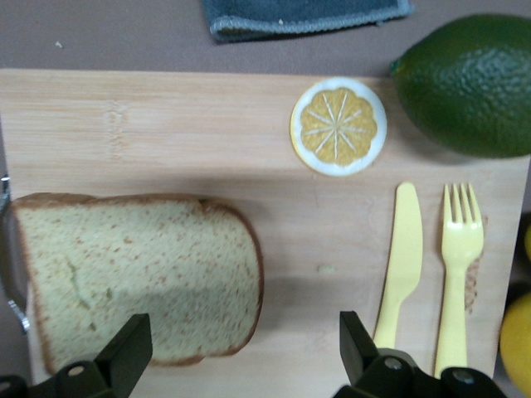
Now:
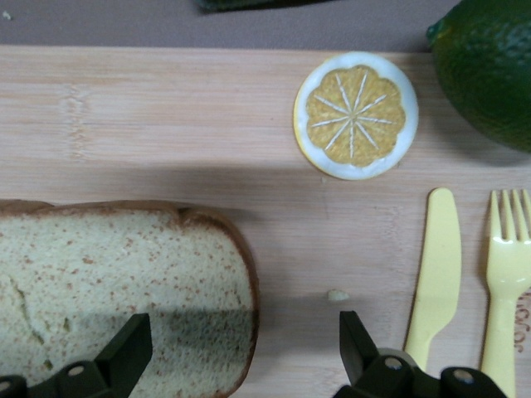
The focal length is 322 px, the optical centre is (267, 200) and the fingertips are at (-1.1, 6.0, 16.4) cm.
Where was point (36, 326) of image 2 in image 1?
[84, 295]
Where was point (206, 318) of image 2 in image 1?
[221, 287]
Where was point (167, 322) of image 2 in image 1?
[190, 290]
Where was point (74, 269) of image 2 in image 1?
[116, 248]
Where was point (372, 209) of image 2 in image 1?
[352, 199]
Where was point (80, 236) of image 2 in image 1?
[122, 221]
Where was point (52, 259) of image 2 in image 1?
[99, 239]
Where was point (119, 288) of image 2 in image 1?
[153, 263]
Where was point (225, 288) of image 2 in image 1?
[237, 262]
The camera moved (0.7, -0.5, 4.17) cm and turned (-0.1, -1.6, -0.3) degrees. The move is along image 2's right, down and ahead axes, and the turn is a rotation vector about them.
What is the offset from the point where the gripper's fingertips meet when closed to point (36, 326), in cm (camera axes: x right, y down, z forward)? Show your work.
In image 1: (84, 295)
Lens distortion: small
Without the rotation = (84, 295) rotated by (0.1, 1.6, 0.3) degrees = (95, 292)
Shift in x = 95 - 36 = 59 px
Pixels from centre = 95 - 267 = -172 px
Depth = (focal length * move right - pixels from centre * move ahead) / shift = (322 * 0.7 - (-172) * 4.17) / 59 = (225.4 - (-717.24)) / 59 = 942.64 / 59 = 16.0 cm
Right of the camera = (x - centre x) * depth / focal length = (36 - 267) * 16.0 / 322 = -11.5 cm
Down from the camera = (y - centre y) * depth / focal length = (326 - 200) * 16.0 / 322 = 6.3 cm
From the fingertips = (right, down, depth) - fingertips = (-11.5, 6.3, 16.0) - (-1.1, 6.0, 16.4) = (-10.4, 0.3, -0.4) cm
Would the fingertips close on that exact spot? no
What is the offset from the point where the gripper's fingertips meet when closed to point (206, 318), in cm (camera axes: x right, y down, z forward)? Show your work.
In image 1: (221, 287)
Lens distortion: small
Without the rotation = (221, 287) rotated by (0.1, 1.6, 0.3) degrees = (230, 286)
Shift in y = 286 - 318 = -32 px
Pixels from centre = 286 - 200 = 86 px
Depth = (focal length * move down - pixels from centre * move ahead) / shift = (322 * (-0.5) - 86 * 4.17) / (-32) = (-161 - 358.62) / (-32) = -519.62 / (-32) = 16.2 cm
Right of the camera = (x - centre x) * depth / focal length = (206 - 267) * 16.2 / 322 = -3.1 cm
Down from the camera = (y - centre y) * depth / focal length = (318 - 200) * 16.2 / 322 = 5.9 cm
From the fingertips = (right, down, depth) - fingertips = (-3.1, 5.9, 16.2) - (-1.1, 6.0, 16.4) = (-2.0, -0.1, -0.2) cm
Would the fingertips close on that exact spot? maybe
